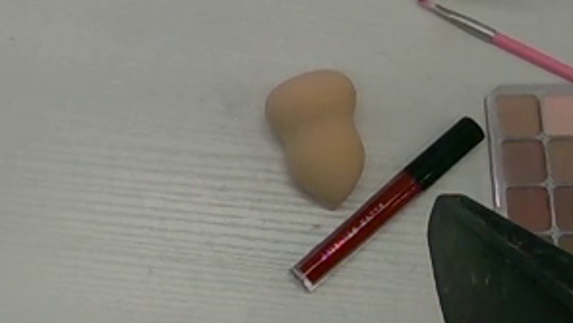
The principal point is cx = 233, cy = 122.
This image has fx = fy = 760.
Where in 3D space is the sponge, relative to the camera? Use the camera axes x right, y down, z forward and give the answer in inches. Answer: (1.3, 0.2, 12.3)
Give the red lip tube's coordinates in the camera frame, in inches, with axes x right, y down, z forward. Answer: (2.6, 1.4, 12.7)
